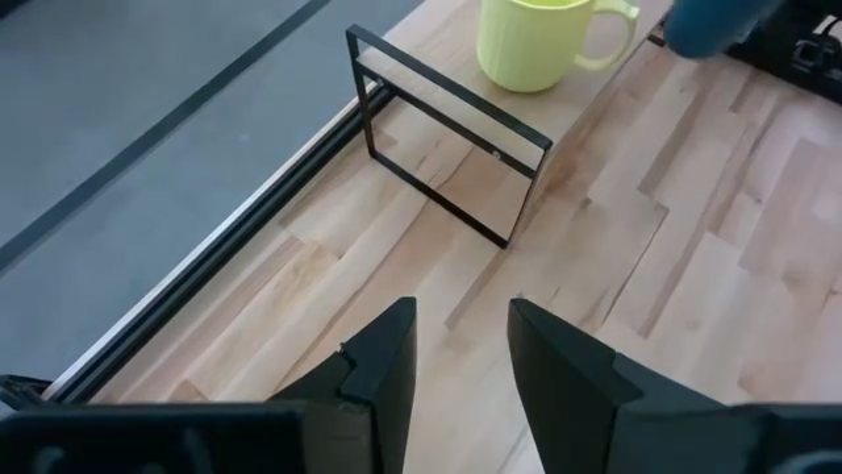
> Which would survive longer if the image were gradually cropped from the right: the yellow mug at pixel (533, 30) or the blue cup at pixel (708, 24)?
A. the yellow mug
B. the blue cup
A. the yellow mug
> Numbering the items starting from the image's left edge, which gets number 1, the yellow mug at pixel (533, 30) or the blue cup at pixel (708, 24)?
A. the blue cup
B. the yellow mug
B. the yellow mug
